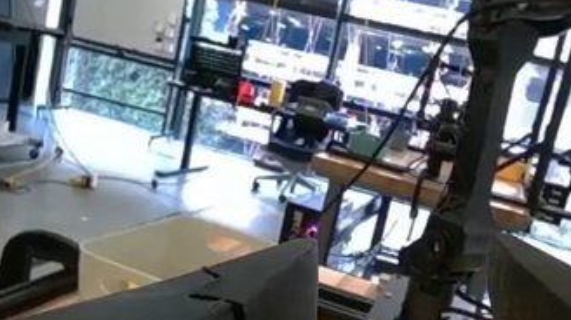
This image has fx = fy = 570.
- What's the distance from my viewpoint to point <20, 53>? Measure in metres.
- 4.24 m
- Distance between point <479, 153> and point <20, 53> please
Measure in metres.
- 4.26 m
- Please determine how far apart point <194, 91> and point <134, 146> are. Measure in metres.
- 0.85 m
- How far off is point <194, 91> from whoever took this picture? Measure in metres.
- 4.36 m
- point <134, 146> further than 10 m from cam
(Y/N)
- N
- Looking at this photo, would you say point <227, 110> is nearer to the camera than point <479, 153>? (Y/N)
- N
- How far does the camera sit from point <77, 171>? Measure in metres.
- 4.07 m
